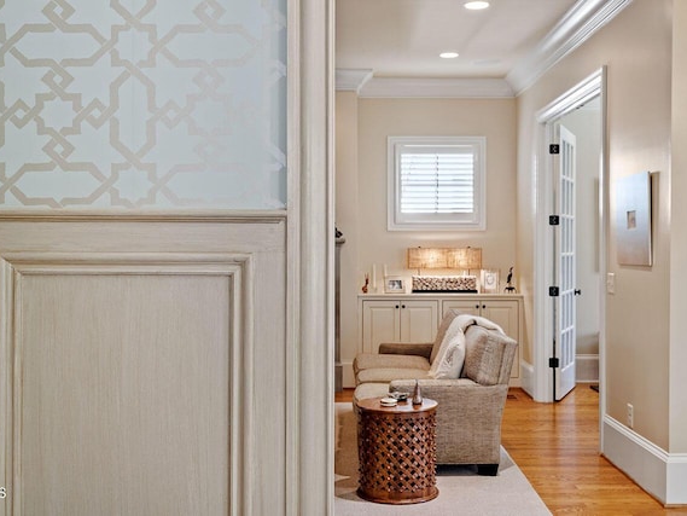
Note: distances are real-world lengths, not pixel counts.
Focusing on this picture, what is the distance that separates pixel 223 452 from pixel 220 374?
0.18 m

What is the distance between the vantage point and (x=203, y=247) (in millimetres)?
1876

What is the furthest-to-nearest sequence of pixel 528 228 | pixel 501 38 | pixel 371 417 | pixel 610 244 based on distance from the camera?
pixel 528 228 → pixel 501 38 → pixel 610 244 → pixel 371 417

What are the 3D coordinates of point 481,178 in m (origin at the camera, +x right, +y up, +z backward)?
(1.32, 0.76, -7.96)

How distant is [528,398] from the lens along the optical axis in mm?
7202

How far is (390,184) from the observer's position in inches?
314

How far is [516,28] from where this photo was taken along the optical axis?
5.98 meters

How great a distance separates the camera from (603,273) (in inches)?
200

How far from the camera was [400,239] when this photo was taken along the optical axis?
7.99 metres

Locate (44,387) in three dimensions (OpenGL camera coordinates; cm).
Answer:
(-68, -29, -189)

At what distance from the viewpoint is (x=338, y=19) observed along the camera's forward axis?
18.7ft

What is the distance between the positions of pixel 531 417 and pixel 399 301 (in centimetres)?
175

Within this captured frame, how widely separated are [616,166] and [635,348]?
110 centimetres

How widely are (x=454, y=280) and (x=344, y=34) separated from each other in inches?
104

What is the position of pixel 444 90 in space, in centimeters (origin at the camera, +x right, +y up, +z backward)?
(97, 160, -792)

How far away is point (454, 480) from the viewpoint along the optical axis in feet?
15.2

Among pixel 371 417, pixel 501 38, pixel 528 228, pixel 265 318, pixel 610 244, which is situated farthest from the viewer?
pixel 528 228

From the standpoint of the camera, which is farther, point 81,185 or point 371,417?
point 371,417

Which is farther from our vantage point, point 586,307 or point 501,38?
point 586,307

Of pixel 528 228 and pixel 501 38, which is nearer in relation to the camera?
pixel 501 38

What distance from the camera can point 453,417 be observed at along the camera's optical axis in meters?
4.66

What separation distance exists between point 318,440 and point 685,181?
9.63ft

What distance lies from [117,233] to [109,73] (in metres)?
0.36
